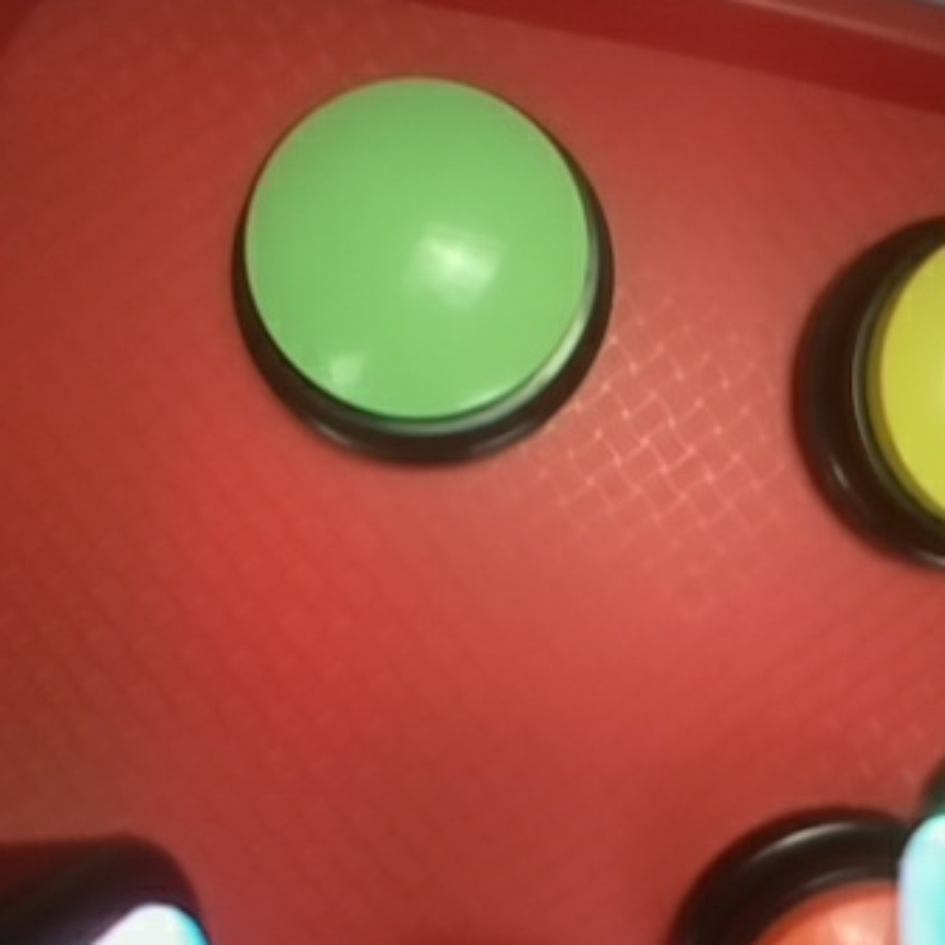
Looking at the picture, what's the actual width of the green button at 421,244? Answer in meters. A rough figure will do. 0.07 m.
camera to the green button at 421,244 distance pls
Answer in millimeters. 189 mm.
